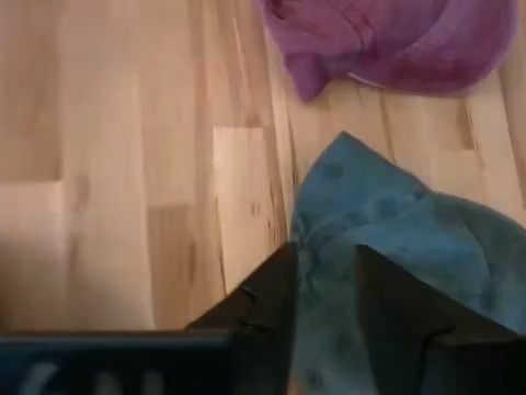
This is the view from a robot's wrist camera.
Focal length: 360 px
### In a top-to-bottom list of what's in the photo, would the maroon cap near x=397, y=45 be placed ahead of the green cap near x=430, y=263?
yes

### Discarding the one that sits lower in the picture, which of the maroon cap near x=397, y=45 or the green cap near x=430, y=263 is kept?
the maroon cap

